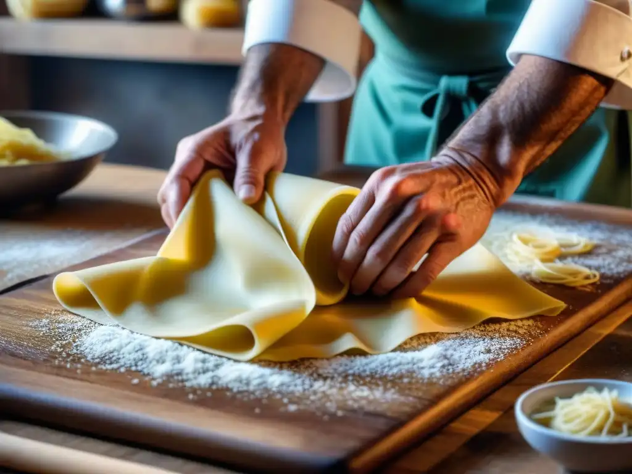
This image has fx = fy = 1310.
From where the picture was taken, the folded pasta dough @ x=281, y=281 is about 1133mm away.
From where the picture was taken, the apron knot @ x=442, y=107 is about 1528mm away.
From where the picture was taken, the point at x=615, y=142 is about 1512mm away.
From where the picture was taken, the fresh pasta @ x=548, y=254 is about 1294mm away.
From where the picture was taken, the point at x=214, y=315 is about 1106mm away.
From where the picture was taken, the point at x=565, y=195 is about 1563mm away.
